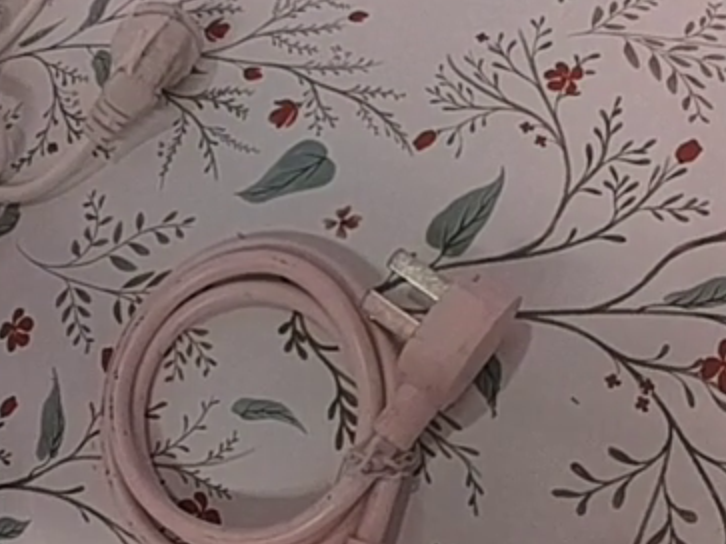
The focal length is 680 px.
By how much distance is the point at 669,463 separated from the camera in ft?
0.552

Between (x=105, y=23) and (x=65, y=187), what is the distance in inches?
3.23

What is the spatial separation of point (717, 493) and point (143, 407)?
0.174m

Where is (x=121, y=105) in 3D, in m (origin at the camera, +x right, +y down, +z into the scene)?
(-0.087, -0.060, 0.231)

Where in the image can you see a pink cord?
[447,341]

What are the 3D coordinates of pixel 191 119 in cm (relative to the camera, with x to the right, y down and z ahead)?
(-6.4, -5.7, 24.6)

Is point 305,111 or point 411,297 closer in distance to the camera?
point 411,297

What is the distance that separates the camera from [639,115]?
0.665ft

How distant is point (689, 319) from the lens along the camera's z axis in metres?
0.179

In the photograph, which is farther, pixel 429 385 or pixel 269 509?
pixel 269 509

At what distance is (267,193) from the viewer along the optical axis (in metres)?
0.226

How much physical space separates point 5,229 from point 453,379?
0.197m

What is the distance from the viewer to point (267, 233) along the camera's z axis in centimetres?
22.2

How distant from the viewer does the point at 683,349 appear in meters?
0.177

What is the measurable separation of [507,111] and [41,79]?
0.206 meters

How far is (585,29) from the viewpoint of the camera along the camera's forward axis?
0.217m

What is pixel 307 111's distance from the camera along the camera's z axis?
0.234m

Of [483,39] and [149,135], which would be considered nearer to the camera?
[483,39]
